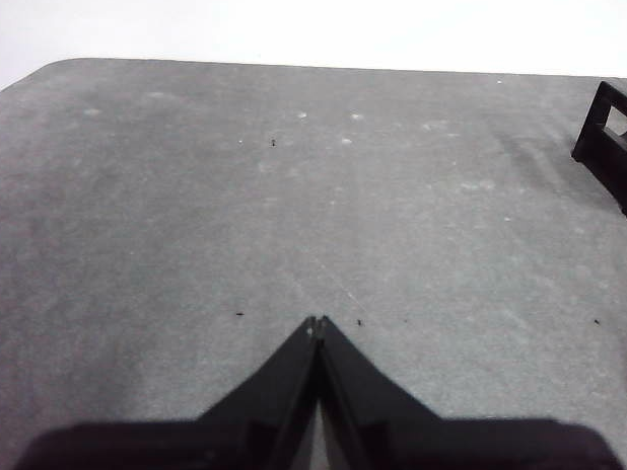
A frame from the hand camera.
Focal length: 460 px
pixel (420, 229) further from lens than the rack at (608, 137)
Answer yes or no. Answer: No.
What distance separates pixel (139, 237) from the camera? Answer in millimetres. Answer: 342
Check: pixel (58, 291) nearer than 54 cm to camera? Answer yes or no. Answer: Yes.
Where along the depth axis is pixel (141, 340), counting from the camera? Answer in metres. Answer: 0.264
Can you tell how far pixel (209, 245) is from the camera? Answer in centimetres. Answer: 33.8
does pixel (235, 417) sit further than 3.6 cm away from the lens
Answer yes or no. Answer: Yes.
